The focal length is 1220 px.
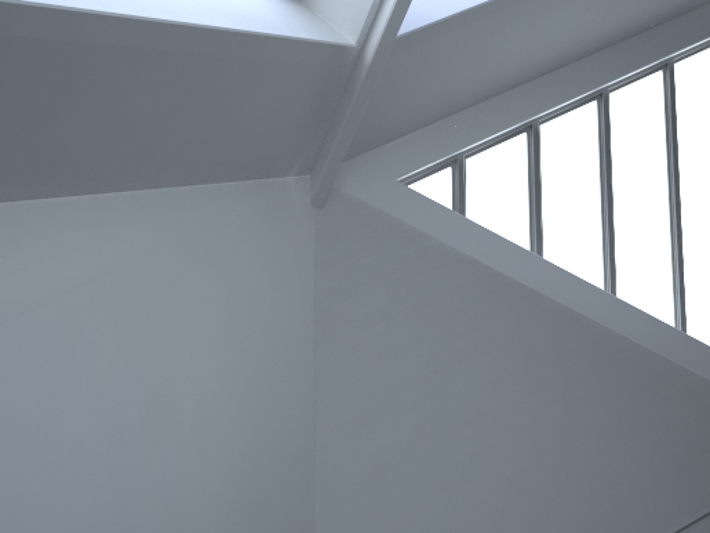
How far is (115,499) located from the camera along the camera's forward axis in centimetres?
1134

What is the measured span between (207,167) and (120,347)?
8.59 feet

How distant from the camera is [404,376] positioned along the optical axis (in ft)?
52.6

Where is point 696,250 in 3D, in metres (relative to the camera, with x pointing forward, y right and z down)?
(19.26, 5.38, -0.25)

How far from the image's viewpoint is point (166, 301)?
12488mm

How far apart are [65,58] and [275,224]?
17.2 ft

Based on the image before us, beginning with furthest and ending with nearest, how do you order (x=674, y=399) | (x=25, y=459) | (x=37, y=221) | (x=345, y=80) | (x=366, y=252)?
(x=674, y=399)
(x=366, y=252)
(x=345, y=80)
(x=37, y=221)
(x=25, y=459)

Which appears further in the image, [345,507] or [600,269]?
[600,269]

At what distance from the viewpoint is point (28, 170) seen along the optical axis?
10640 millimetres

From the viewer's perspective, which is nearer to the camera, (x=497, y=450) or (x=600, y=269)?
(x=497, y=450)

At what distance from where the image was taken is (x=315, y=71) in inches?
549

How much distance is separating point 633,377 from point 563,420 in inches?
54.5

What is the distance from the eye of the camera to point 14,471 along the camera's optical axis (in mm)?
10083

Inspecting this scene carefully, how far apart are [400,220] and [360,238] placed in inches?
26.4

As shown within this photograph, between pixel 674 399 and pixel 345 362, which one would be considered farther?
pixel 674 399

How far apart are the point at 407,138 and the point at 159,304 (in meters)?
5.60

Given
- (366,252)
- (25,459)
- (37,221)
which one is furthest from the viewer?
(366,252)

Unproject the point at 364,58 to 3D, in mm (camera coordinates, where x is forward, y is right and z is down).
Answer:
(14486, 113, -2425)

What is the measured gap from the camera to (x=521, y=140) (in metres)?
18.3

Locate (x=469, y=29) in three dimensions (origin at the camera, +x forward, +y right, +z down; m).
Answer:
(15.77, 1.46, -3.01)

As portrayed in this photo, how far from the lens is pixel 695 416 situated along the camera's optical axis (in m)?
17.9

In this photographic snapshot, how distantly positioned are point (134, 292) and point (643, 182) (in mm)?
9856

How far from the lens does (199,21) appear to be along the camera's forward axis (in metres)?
11.4
